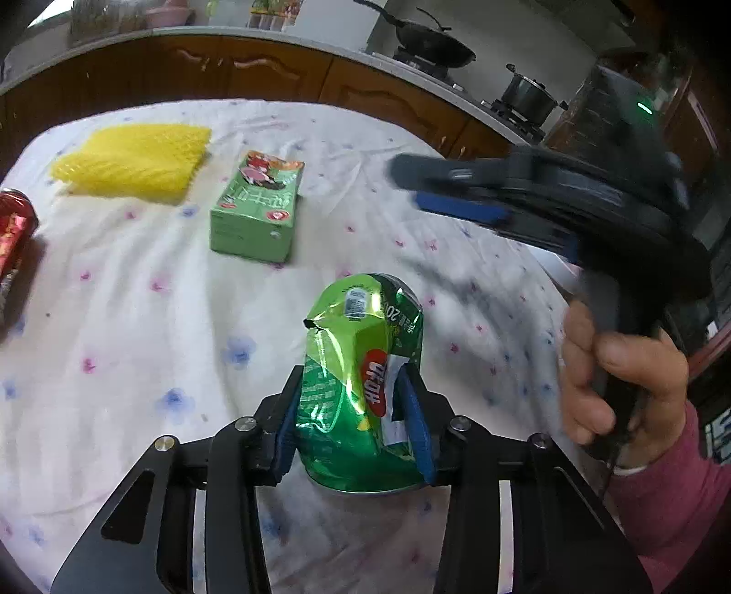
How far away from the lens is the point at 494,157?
0.724 metres

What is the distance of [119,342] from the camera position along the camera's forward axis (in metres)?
0.105

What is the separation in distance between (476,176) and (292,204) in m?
0.109

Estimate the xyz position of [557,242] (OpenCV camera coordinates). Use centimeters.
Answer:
(13.1, -3.8, 14.3)

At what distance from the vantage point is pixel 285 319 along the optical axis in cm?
15.0

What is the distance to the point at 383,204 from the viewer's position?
25.8 cm

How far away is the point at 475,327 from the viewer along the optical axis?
0.203 m

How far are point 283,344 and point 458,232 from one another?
0.744 feet

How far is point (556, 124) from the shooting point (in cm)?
89.9

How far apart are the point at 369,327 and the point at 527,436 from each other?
15.7 cm

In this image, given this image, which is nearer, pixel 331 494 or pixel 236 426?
pixel 236 426

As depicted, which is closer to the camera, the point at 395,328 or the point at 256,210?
the point at 395,328

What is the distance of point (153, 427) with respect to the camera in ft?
0.302

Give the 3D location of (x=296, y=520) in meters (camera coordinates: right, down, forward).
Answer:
(-0.024, 0.094, 0.093)

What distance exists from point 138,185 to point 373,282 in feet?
0.610

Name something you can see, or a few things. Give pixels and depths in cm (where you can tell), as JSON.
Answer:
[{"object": "brown kitchen counter", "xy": [256, 73], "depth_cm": 69.0}, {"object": "steel pot", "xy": [530, 93], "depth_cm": 66.9}, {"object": "crushed green can", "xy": [360, 365], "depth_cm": 9.7}, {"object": "yellow foam net", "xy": [133, 157]}, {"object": "flowered tablecloth", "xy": [136, 320], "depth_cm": 11.5}, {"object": "crushed red can", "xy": [14, 233]}]

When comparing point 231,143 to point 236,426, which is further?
point 231,143

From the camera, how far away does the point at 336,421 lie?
88 millimetres
